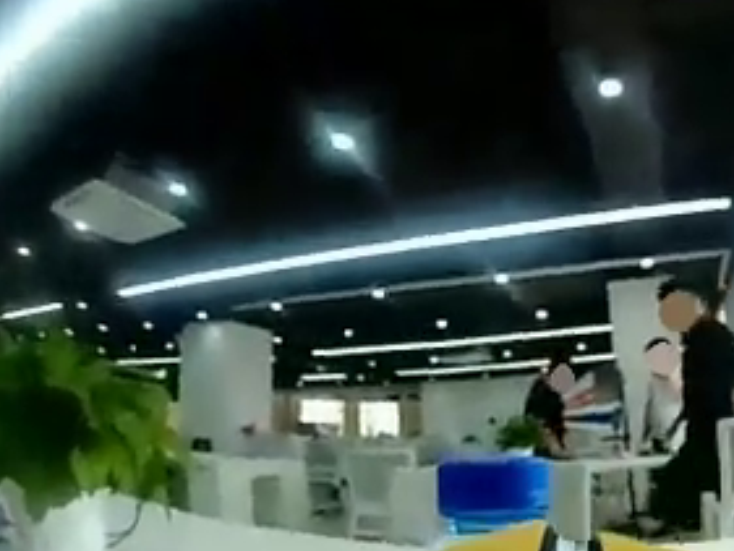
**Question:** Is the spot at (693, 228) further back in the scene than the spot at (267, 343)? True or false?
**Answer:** False.

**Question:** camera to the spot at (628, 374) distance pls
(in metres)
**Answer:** Roughly 4.19 metres.

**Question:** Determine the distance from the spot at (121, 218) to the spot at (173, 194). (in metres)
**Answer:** Roughly 0.52 metres.

